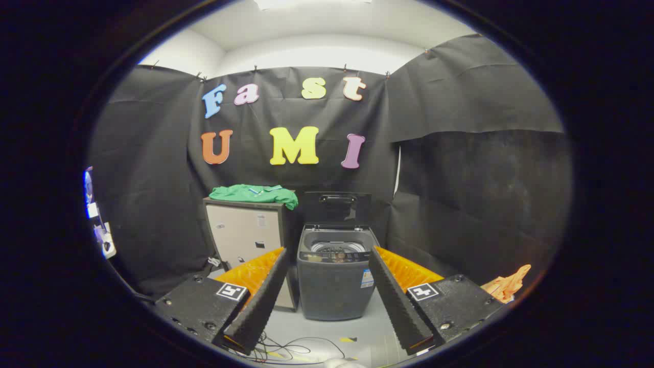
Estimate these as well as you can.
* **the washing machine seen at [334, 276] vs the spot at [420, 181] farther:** The spot at [420, 181].
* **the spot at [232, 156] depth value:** 111.3cm.
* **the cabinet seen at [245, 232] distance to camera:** 64.1cm.
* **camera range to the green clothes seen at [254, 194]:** 71.5cm.
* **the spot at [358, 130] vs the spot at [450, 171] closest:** The spot at [450, 171].
